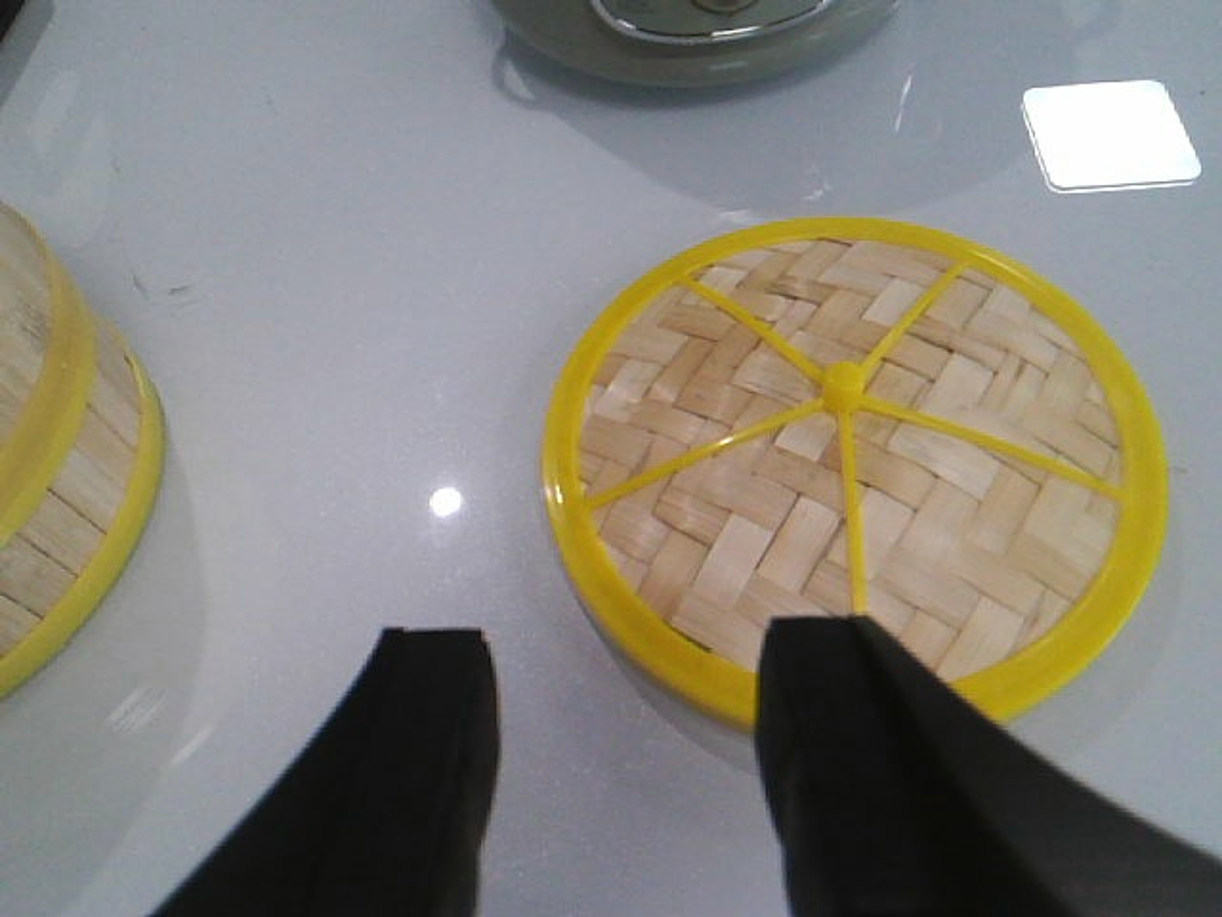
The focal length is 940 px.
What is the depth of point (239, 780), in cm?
31.7
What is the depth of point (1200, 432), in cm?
35.4
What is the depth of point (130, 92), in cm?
53.6
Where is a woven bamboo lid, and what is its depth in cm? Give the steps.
Location: (825, 415)
Opposite edges: (545, 481), (1161, 458)
Size in the image = sqrt((1161 - 545)^2 + (481 - 458)^2) = 616 px
True size: about 21.6 cm
Depth = focal length * true size / size in the image = 940 * 21.6 / 616 = 33.0 cm
